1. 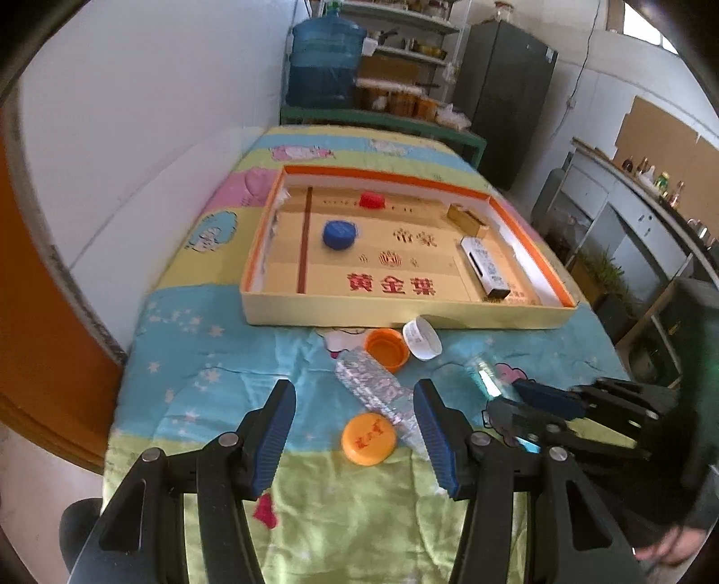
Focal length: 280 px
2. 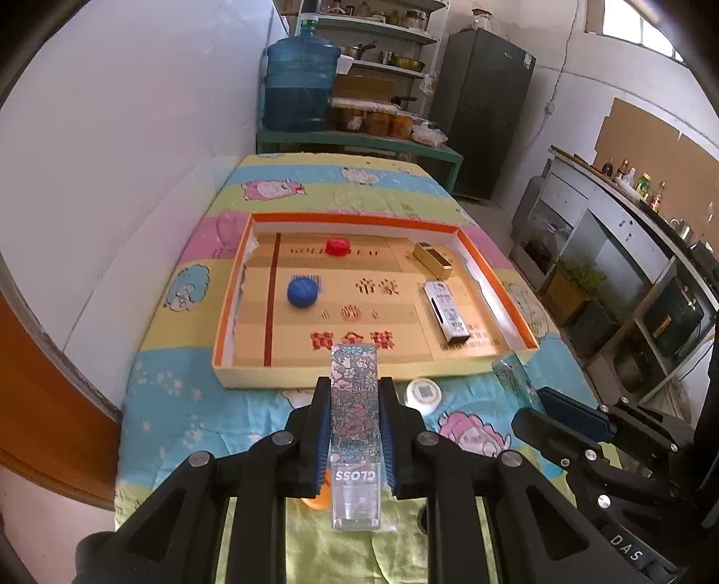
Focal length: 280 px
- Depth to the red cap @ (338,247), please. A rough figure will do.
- Depth: 0.33 metres.
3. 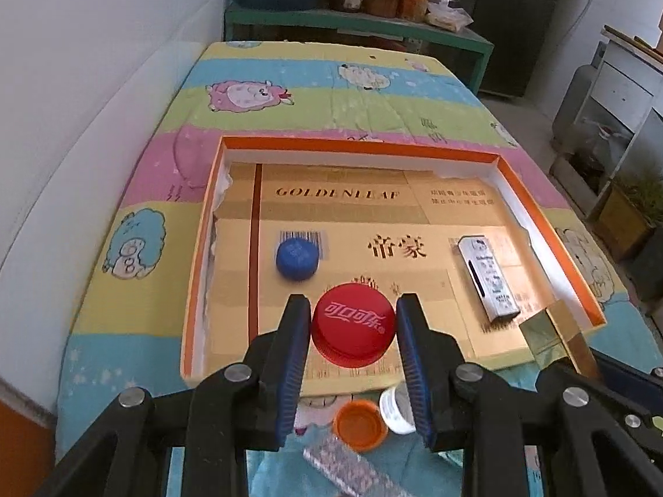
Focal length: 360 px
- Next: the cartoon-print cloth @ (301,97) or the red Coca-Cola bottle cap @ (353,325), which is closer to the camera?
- Should be the red Coca-Cola bottle cap.
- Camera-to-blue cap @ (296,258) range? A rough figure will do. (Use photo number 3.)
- Estimated at 0.24 metres.
